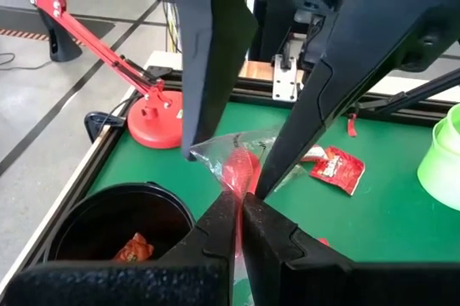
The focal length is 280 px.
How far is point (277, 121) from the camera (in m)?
0.56
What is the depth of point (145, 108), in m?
0.52
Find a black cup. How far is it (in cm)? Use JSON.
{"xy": [134, 207], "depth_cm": 33.9}
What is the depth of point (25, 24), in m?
2.73
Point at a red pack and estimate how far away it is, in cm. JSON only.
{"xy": [338, 170], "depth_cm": 46.8}
